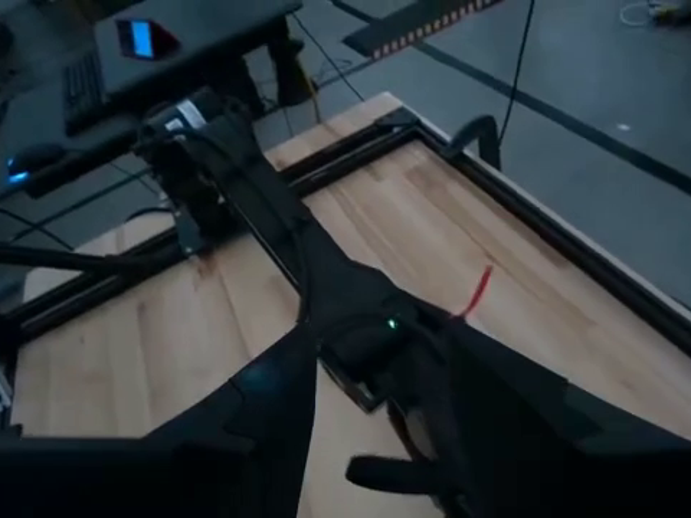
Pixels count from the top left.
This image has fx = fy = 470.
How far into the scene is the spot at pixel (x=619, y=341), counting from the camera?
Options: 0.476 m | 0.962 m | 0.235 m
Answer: 0.476 m
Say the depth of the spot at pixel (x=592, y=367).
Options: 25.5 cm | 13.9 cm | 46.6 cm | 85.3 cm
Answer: 46.6 cm
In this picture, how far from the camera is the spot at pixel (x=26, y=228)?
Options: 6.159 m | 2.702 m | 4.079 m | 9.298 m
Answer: 2.702 m
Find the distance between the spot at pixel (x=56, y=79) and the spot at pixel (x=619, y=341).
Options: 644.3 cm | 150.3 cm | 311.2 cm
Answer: 150.3 cm
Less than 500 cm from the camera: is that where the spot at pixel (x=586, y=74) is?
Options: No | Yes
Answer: Yes
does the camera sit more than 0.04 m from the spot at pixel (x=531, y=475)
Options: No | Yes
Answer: Yes
